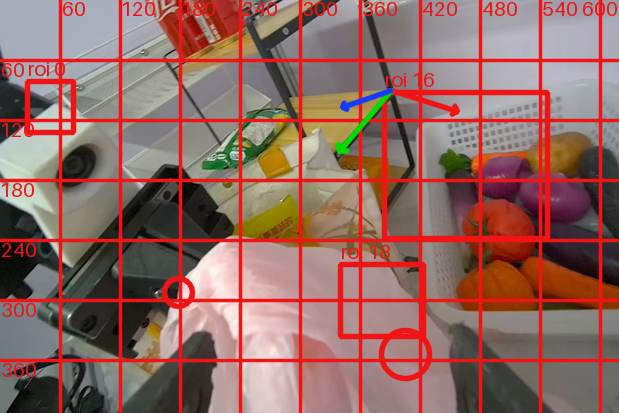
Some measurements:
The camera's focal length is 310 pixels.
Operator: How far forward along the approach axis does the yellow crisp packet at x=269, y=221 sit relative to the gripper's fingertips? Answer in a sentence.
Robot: The forward offset of the yellow crisp packet at x=269, y=221 from the gripper's fingertips along the gripper's axis is 246 mm.
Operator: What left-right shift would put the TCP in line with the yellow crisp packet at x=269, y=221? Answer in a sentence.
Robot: The side offset from the fingertips to the yellow crisp packet at x=269, y=221 works out to 67 mm left.
